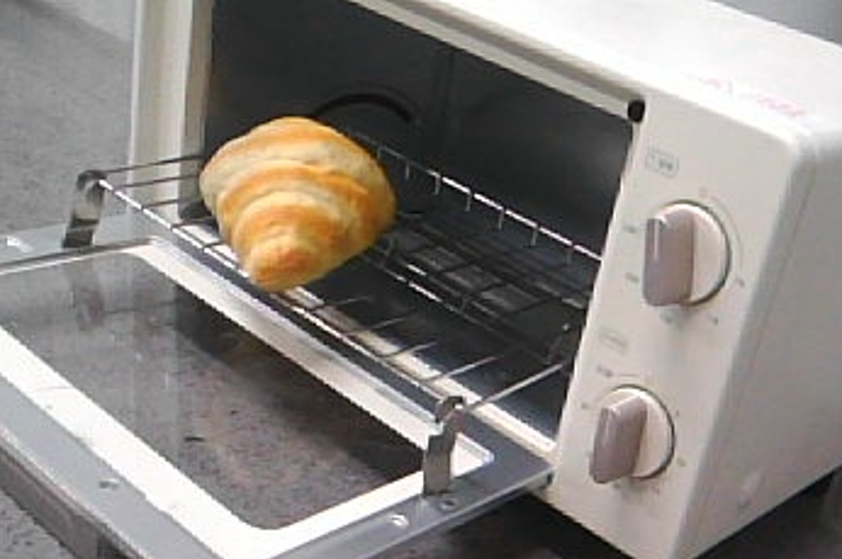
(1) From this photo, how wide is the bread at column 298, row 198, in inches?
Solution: Looks like 2.9 inches.
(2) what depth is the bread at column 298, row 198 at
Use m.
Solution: The camera is 0.505 metres from the bread at column 298, row 198.
